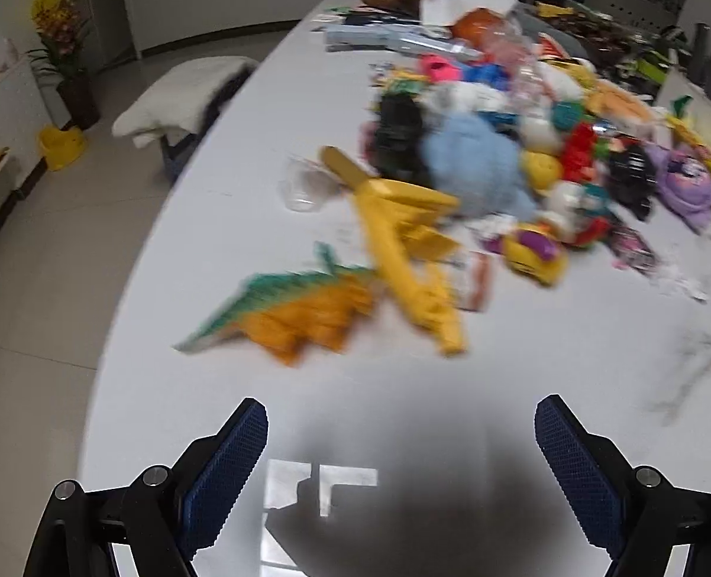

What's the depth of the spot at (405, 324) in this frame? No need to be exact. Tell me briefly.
Somewhere near 200 mm.

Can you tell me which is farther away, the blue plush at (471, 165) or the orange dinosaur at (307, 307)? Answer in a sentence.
My answer is the blue plush.

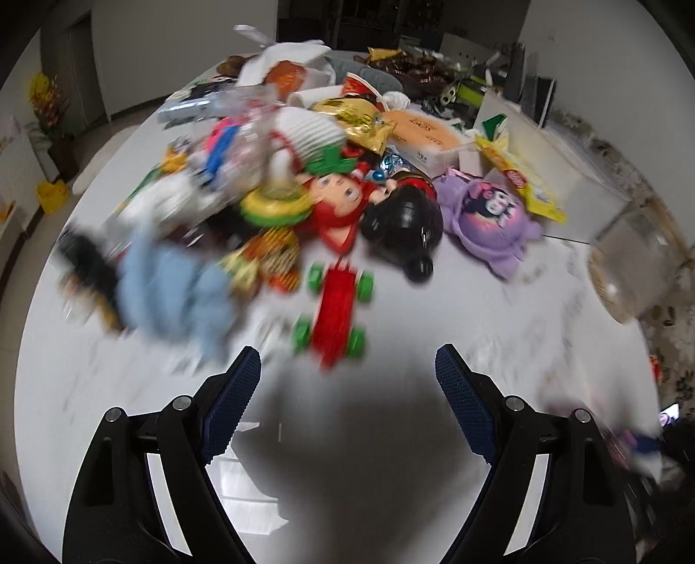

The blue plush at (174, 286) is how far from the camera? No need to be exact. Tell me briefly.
Looks like 115 mm.

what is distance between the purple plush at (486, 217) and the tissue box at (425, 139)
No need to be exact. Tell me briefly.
Approximately 125 mm.

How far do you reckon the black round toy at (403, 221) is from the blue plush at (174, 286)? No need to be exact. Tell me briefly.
roughly 143 mm

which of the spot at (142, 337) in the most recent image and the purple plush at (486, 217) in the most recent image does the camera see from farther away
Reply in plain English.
The purple plush at (486, 217) in the most recent image, I'd say.

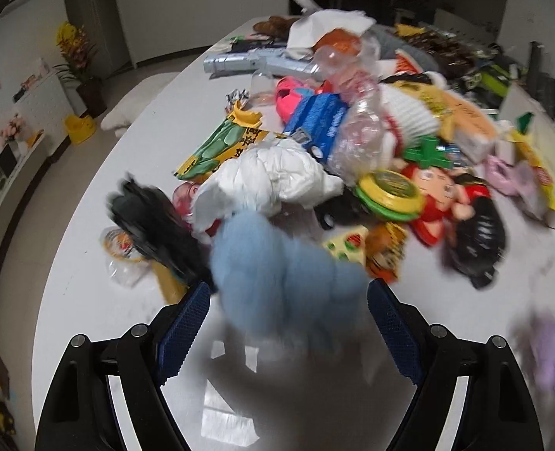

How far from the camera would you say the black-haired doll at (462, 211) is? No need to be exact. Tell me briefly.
About 133 mm from the camera.

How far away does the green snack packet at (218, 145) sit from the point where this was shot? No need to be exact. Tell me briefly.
Estimated at 164 mm.

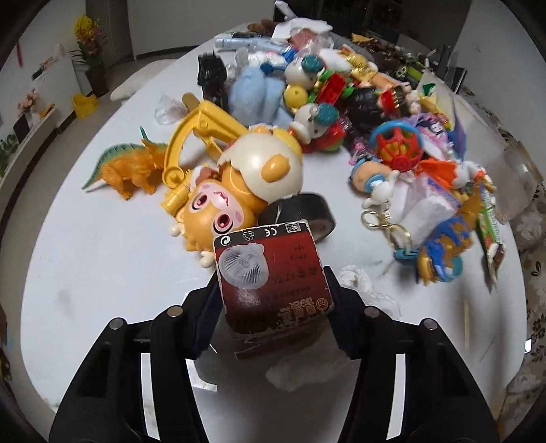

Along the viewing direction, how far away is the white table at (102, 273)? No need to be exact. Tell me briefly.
Estimated at 126 mm.

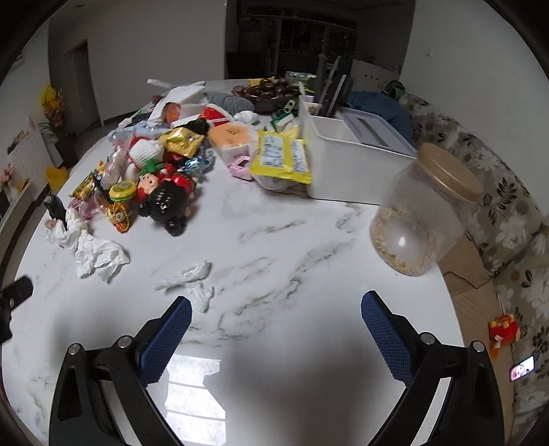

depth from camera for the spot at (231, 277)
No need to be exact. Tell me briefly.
223 mm.

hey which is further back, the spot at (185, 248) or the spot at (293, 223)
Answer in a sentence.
The spot at (293, 223) is farther.

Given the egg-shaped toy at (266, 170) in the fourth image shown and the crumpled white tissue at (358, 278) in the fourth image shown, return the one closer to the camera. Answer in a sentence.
The egg-shaped toy is nearer the lens.

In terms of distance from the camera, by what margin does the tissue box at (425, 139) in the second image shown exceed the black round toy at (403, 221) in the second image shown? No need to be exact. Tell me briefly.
Roughly 82 mm farther from the camera.

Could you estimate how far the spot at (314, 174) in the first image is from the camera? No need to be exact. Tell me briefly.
242 mm from the camera.

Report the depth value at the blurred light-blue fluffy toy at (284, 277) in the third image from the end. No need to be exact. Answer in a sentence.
It's roughly 100 mm from the lens.

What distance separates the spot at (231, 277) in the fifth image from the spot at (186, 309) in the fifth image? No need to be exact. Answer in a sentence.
My estimate is 124 mm.

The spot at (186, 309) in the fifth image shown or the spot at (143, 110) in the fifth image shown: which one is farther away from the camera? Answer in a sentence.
The spot at (143, 110) in the fifth image shown is deeper.

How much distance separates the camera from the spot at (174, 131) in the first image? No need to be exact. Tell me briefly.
Somewhere near 1008 mm.

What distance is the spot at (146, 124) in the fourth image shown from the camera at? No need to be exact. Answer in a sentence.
That's 217 mm.

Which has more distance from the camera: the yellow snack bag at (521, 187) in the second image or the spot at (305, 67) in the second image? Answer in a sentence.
That's the spot at (305, 67) in the second image.

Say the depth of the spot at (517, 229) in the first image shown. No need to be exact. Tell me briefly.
Maybe 203 mm.

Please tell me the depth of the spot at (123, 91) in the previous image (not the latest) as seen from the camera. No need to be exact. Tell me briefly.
793 mm from the camera.

